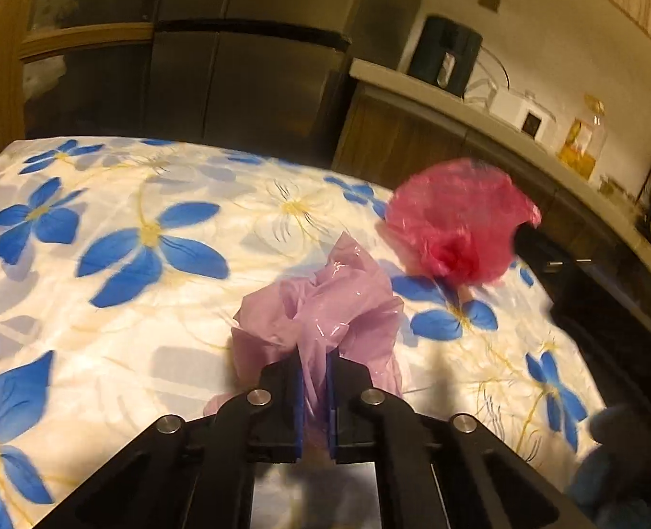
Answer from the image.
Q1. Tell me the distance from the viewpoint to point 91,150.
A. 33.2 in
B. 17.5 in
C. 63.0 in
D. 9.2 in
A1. D

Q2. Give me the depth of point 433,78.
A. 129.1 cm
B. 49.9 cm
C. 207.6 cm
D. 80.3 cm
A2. D

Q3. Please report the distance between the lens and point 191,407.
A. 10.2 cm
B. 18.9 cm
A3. A

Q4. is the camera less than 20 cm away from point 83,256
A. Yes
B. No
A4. A

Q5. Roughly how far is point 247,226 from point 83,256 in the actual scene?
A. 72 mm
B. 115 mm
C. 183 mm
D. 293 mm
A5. B

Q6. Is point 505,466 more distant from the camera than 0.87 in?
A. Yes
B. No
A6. A

